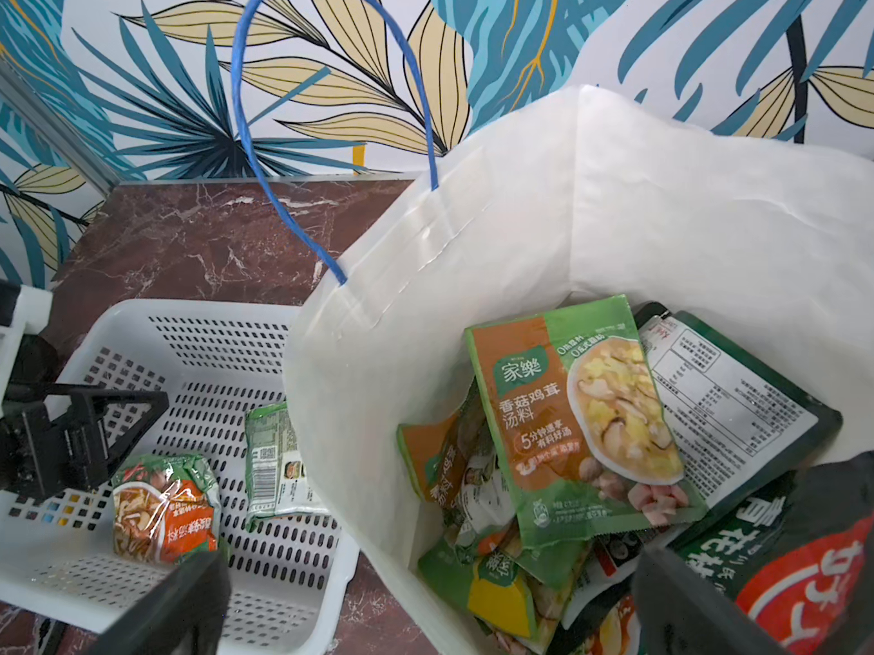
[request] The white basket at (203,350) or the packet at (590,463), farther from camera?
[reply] The white basket.
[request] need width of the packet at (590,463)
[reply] Around 0.116 m.
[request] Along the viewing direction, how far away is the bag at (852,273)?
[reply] Around 0.227 m.
